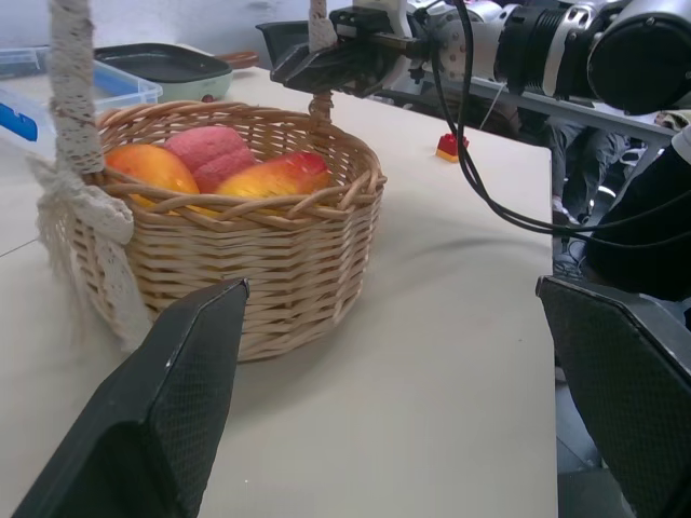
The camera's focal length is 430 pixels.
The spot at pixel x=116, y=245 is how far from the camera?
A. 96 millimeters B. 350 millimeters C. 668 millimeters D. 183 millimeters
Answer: D.
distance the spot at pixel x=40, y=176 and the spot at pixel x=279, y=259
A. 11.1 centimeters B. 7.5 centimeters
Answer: A.
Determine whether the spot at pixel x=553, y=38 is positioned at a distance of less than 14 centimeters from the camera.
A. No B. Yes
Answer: A.
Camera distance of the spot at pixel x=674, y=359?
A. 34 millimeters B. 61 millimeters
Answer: B.
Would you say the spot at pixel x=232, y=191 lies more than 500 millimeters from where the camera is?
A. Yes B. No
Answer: B.
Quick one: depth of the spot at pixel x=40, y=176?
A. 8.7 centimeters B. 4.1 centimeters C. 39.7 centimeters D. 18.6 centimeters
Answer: D.
